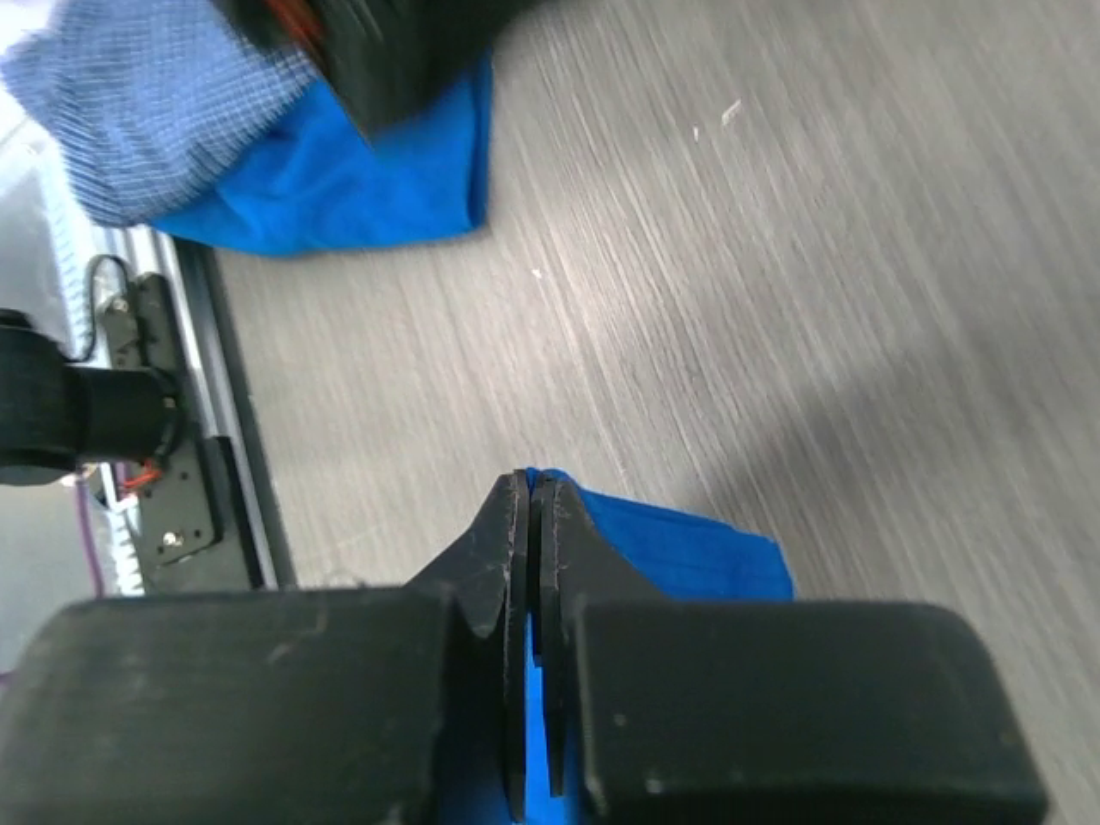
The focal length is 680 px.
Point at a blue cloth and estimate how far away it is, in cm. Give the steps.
Location: (311, 189)
Edges: (313, 85), (338, 248)
Span in the image = sqrt((338 - 313)^2 + (248 - 85)^2) = 165 px
Physical span ≈ 9.0 cm
Depth = focal length * physical span / span in the image = 680 * 9.0 / 165 = 37.1 cm
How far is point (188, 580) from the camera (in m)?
0.448
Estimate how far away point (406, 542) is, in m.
0.381
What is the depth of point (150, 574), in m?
0.463
